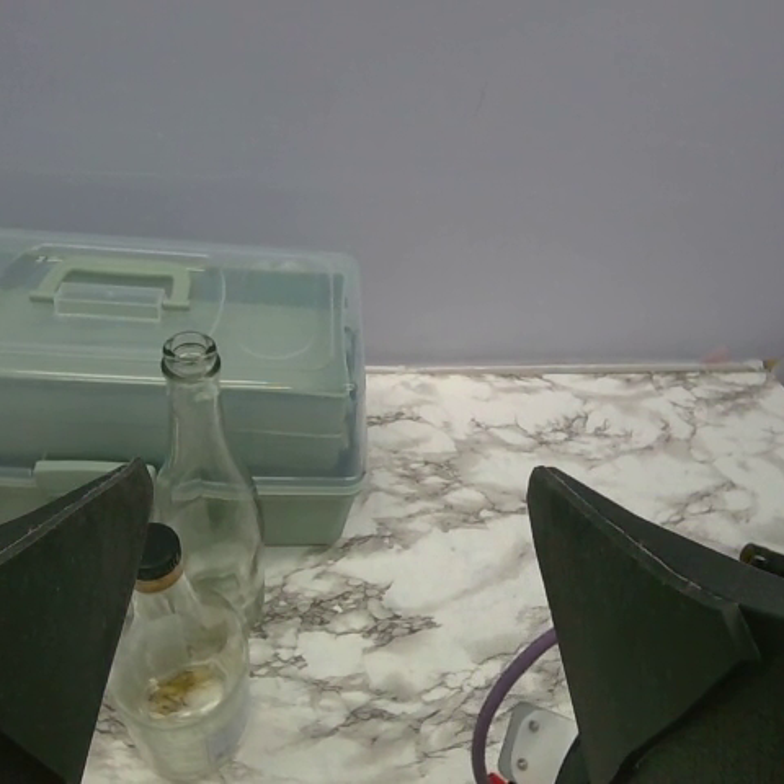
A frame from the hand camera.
How far is the bottle at column 204, row 490 from me, looking through this camera (mm)?

413 millimetres

left shift needed to align gripper with the black cap at column 160, row 556?

Yep

Which way is the bottle at column 204, row 490 from the gripper, left or right?

Left

Is the gripper going to be short of the black cap at column 160, row 556 even after moving 110 millimetres in the direction it points?

Nope

